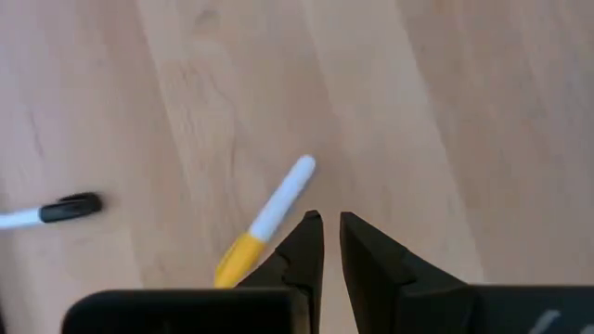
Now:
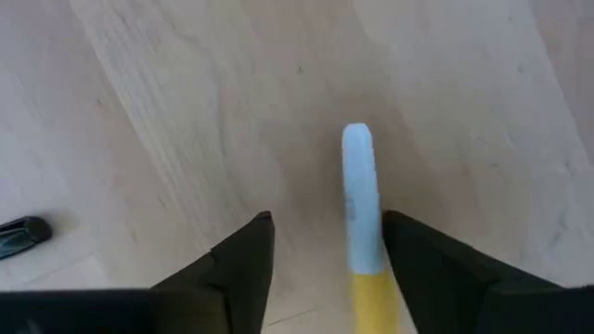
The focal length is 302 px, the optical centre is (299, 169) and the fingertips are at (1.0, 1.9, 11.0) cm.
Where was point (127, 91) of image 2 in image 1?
[176, 120]
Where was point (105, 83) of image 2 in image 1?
[163, 112]
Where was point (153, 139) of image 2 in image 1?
[187, 154]
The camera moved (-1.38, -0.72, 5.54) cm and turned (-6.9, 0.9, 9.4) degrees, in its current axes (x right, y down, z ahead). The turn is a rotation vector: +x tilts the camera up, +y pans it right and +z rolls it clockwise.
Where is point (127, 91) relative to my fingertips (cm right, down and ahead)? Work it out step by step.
Same point in image 1: (176, 120)
Lens distortion: small
Without the rotation = (176, 120) rotated by (6.9, -0.9, -9.4) degrees = (158, 104)
Disparity in x = 158 - 127 = 31 px
Pixels from centre = 158 - 299 = -141 px
Depth = (focal length × move right - pixels from centre × move ahead) / disparity = (302 × (-1.38) - (-141) × 5.54) / 31 = (-416.76 - (-781.14)) / 31 = 364.38 / 31 = 11.8 cm
Right of the camera = (x - centre x) × depth / focal length = (127 - 299) × 11.8 / 302 = -6.7 cm
Down from the camera = (y - centre y) × depth / focal length = (91 - 169) × 11.8 / 302 = -3.0 cm
From the fingertips = (right, down, depth) - fingertips = (-6.7, -3.0, 11.8) - (1.0, 1.9, 11.0) = (-7.7, -4.9, 0.8) cm
Would the fingertips close on that exact spot? no
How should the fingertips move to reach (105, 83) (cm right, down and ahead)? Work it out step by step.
Same point in image 1: (163, 112)
Lens distortion: small
Without the rotation = (163, 112) rotated by (6.9, -0.9, -9.4) degrees = (143, 97)
Disparity in x = 143 - 105 = 38 px
Pixels from centre = 143 - 299 = -156 px
Depth = (focal length × move right - pixels from centre × move ahead) / disparity = (302 × (-1.38) - (-156) × 5.54) / 38 = (-416.76 - (-864.24)) / 38 = 447.48 / 38 = 11.8 cm
Right of the camera = (x - centre x) × depth / focal length = (105 - 299) × 11.8 / 302 = -7.6 cm
Down from the camera = (y - centre y) × depth / focal length = (83 - 169) × 11.8 / 302 = -3.4 cm
From the fingertips = (right, down, depth) - fingertips = (-7.6, -3.4, 11.8) - (1.0, 1.9, 11.0) = (-8.6, -5.3, 0.8) cm
Would the fingertips close on that exact spot? no
